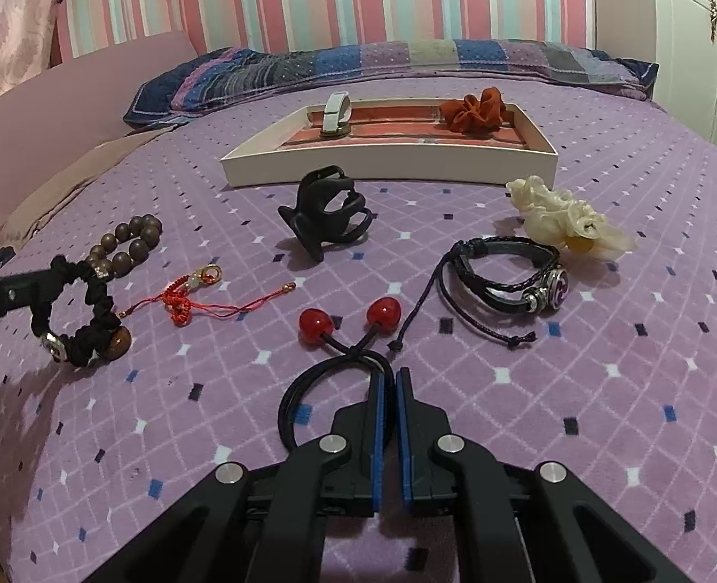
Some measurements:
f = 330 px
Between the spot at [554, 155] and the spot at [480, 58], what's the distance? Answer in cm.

94.1 cm

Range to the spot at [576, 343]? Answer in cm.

12.6 cm

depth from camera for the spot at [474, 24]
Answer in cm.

117.7 cm

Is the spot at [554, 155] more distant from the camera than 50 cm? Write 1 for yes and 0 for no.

0

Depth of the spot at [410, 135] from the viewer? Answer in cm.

38.2 cm

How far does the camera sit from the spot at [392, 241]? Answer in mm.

205 mm

